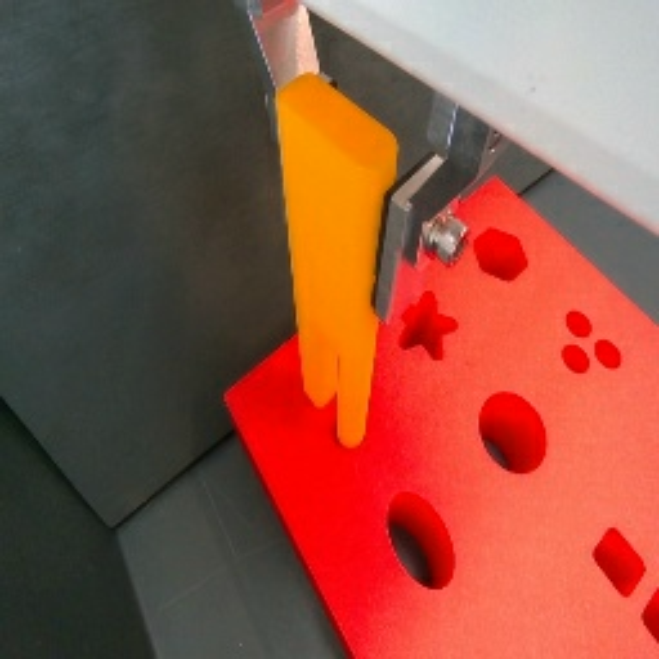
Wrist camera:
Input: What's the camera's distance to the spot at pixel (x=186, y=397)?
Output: approximately 25.1cm
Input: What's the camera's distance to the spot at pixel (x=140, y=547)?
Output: approximately 24.1cm
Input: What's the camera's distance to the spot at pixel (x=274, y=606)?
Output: approximately 22.7cm
